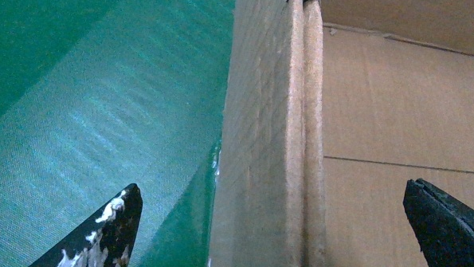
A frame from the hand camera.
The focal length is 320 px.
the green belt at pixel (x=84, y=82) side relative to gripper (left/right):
left
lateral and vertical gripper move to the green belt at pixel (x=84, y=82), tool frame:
5.8 inches left / 1.5 inches down
